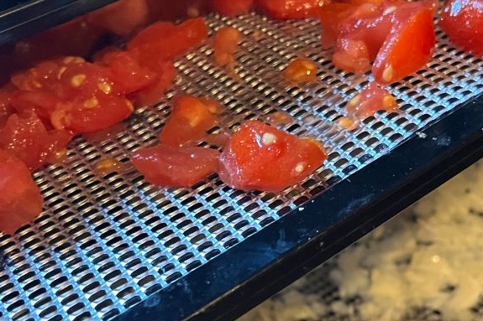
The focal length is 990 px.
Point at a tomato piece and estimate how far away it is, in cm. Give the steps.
Location: (268, 158)
Endpoints: (218, 161), (325, 156)
Size in the image = sqrt((325 - 218)**2 + (161 - 156)**2) = 107 px
Real size ~ 2.6 cm
Depth = focal length * real size / size in the image = 990 * 2.6 / 107 = 24.1 cm
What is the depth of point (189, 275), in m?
0.222
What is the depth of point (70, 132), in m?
0.265
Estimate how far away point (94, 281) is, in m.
0.224
